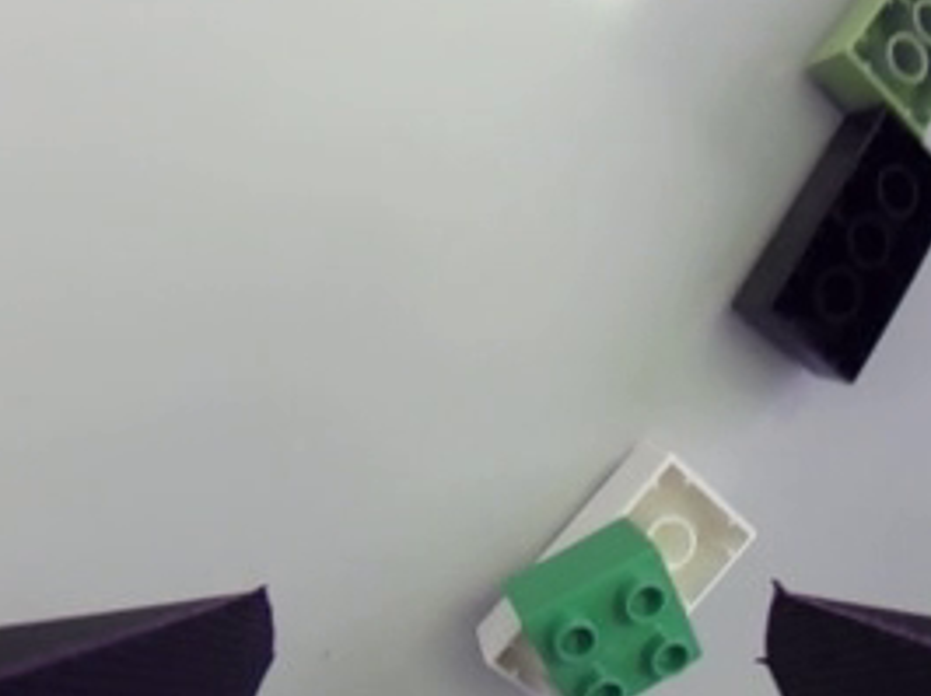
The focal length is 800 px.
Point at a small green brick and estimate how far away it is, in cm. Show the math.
Pixel: (607, 634)
Edge pixels: (540, 657), (670, 581)
Size in pixels = √((670 − 540)² + (657 − 581)²) = 151 px
Physical size ≈ 3.0 cm
Depth = focal length × physical size ÷ size in pixels = 800 × 3.0 ÷ 151 = 15.9 cm
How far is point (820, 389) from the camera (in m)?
0.203
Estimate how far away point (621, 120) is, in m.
0.183
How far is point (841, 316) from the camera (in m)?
0.177
